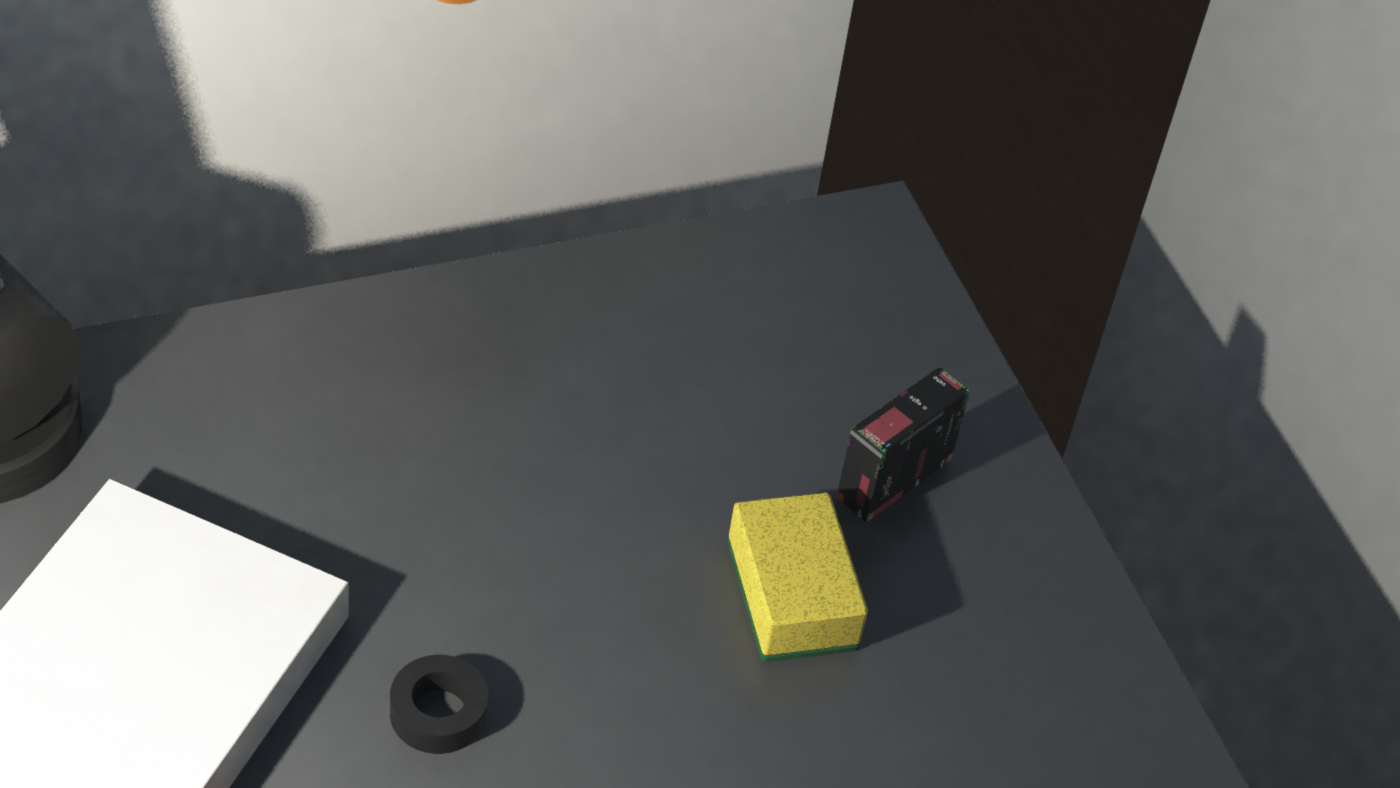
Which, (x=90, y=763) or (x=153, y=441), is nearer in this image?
(x=90, y=763)

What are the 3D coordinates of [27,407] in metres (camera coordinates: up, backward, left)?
(-0.008, -1.520, 0.405)

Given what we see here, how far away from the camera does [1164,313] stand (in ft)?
6.465

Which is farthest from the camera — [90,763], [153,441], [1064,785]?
[153,441]

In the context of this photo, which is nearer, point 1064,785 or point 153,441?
point 1064,785

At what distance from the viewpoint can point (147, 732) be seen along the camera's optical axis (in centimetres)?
141.1

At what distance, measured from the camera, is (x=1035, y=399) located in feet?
8.278

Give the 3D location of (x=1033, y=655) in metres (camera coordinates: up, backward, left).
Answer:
(-0.161, -1.555, -0.205)

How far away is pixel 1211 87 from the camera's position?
6.029ft

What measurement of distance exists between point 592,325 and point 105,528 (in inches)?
14.45

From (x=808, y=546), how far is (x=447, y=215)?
49.9 centimetres

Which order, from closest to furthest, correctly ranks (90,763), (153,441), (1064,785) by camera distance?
(90,763) < (1064,785) < (153,441)

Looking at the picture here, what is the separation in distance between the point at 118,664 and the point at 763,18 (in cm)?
71.4

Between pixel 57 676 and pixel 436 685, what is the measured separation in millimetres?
217

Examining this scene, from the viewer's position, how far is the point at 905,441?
157.5 centimetres

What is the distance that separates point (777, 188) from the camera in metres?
2.010

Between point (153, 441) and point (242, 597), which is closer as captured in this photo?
point (242, 597)

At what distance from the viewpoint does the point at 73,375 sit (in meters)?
1.533

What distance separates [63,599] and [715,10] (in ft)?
2.191

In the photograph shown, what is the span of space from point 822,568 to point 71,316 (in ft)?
2.106

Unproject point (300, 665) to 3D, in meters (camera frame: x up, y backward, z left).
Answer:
(-0.158, -1.470, 0.233)

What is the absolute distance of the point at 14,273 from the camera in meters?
1.514

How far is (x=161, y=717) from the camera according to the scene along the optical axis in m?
1.419
